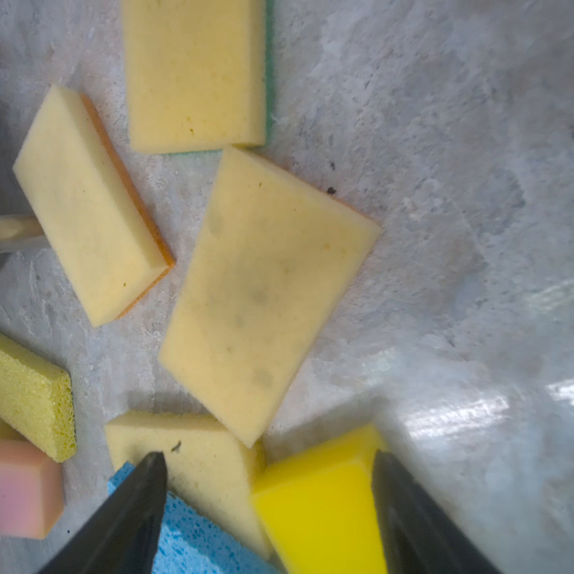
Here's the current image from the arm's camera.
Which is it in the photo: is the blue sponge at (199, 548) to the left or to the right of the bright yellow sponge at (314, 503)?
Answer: left
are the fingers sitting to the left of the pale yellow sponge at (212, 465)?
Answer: No
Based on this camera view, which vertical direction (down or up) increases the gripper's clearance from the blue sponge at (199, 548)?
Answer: up
